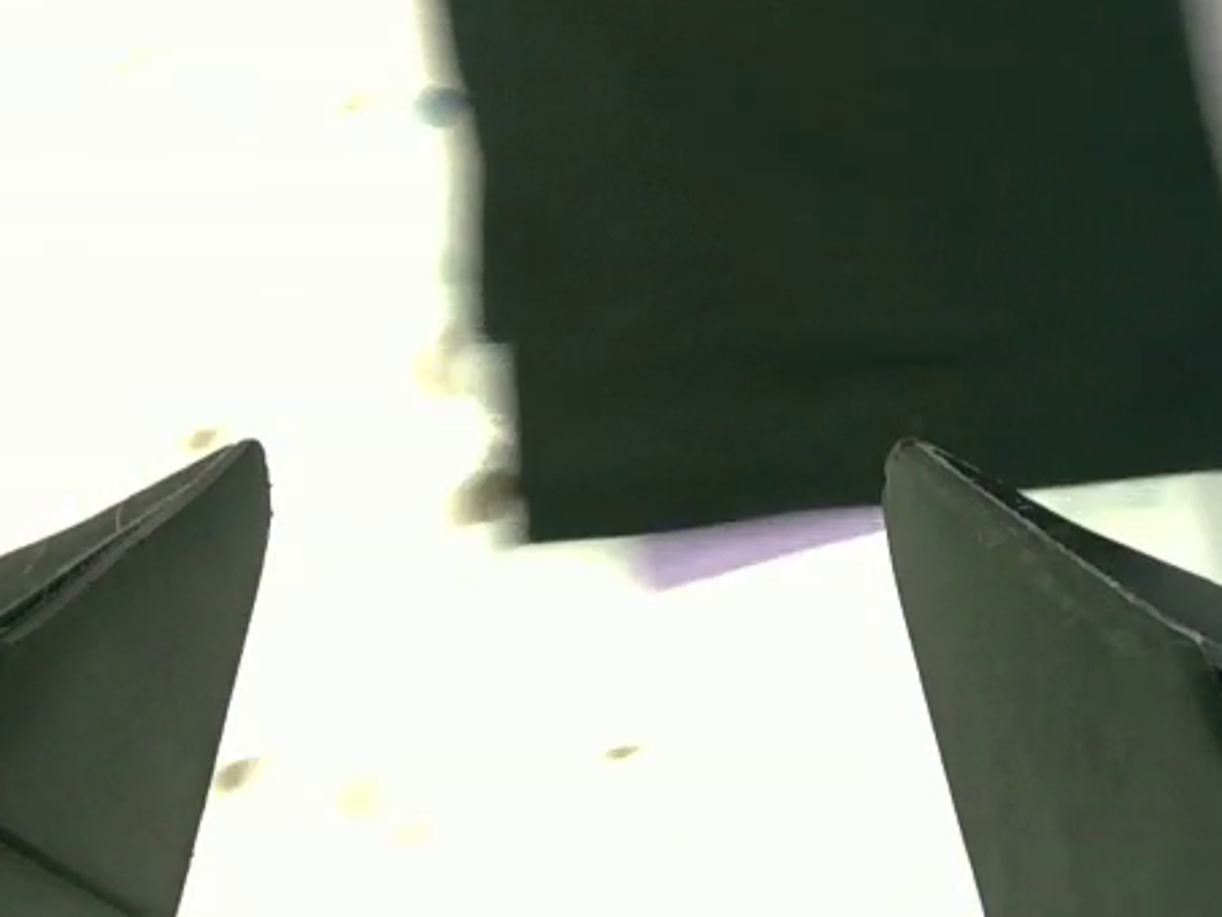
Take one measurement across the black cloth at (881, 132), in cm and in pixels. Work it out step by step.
Actual size ≈ 25.4 cm
Opposite edges: (482, 176), (1197, 98)
Size in pixels = sqrt((1197 - 482)^2 + (176 - 98)^2) = 719 px
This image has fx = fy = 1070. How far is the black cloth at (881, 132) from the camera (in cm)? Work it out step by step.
Distance from the camera = focal length * actual size / size in pixels = 1070 * 25.4 / 719 = 37.8 cm
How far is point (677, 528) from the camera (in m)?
0.333
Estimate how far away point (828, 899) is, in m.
0.350
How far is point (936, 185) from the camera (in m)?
0.357
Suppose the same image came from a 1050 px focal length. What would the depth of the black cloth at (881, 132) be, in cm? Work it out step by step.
Distance from the camera = focal length * actual size / size in pixels = 1050 * 25.4 / 719 = 37.1 cm
